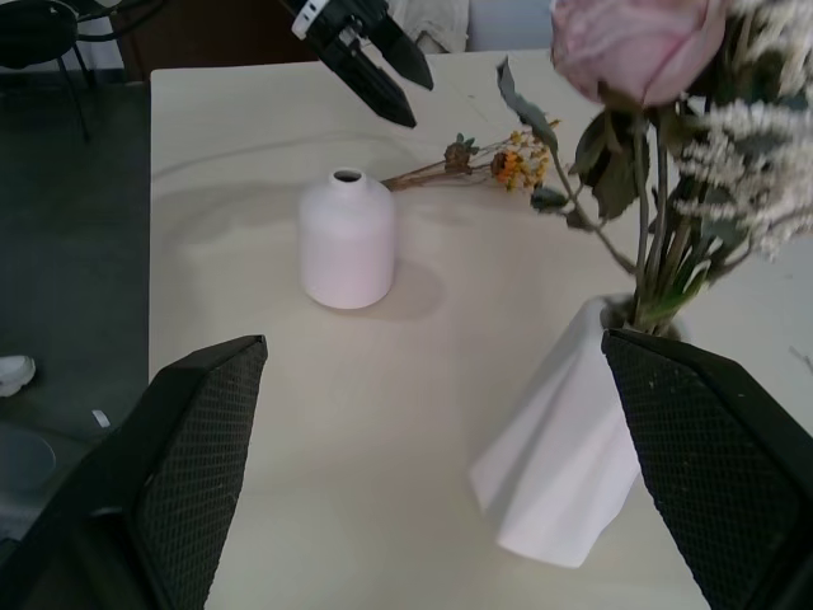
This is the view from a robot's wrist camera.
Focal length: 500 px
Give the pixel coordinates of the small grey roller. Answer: This image doesn't seem to have a small grey roller in it.
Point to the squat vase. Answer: <344, 240>
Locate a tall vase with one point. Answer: <565, 469>
